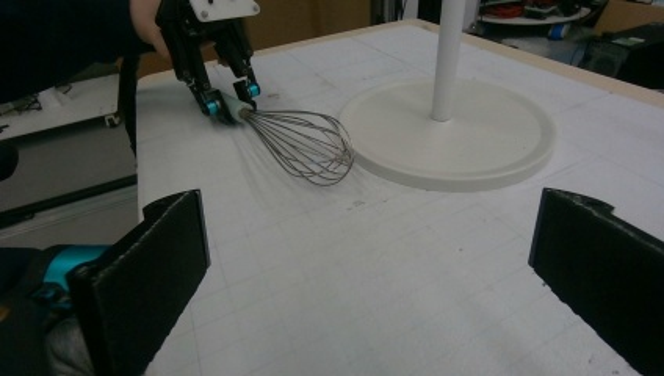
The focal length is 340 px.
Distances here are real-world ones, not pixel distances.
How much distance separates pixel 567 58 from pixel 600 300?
255.3 cm

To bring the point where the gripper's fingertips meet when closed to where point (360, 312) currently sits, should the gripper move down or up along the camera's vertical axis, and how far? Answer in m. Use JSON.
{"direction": "down", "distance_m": 0.065}

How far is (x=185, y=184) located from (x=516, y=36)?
2797 millimetres

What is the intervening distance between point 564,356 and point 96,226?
1506mm

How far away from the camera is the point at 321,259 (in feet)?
0.747

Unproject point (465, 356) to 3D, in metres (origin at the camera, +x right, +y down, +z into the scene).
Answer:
(0.068, 0.086, 0.172)

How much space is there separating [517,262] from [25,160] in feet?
7.198

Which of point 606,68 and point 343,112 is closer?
point 343,112

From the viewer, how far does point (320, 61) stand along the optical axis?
53.3 cm

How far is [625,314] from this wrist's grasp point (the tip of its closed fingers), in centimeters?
7.0

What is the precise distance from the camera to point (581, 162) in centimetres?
28.8

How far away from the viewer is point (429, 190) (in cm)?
27.4

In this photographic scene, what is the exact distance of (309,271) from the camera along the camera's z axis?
22.1 cm

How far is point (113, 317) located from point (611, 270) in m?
0.095

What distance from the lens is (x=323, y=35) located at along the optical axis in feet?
6.479

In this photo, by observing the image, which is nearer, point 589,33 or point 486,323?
point 486,323

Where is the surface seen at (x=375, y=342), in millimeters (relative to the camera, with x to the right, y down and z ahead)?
(23, 83, 181)

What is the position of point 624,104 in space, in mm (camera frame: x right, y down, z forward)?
(312, -89, 361)

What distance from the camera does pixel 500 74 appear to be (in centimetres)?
44.5

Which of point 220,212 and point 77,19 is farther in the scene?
point 77,19

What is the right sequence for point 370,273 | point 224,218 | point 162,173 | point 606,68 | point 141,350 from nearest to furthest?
point 141,350
point 370,273
point 224,218
point 162,173
point 606,68

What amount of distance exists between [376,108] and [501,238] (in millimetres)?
197

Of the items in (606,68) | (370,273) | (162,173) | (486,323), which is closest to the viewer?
(486,323)

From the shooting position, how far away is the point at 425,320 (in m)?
0.189

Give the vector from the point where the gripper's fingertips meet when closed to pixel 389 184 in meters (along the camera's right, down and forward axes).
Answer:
(0.039, -0.009, 0.172)

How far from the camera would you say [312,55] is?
21.95 inches

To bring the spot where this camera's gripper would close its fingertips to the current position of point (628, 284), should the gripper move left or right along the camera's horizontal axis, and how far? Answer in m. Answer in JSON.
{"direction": "right", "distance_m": 0.050}
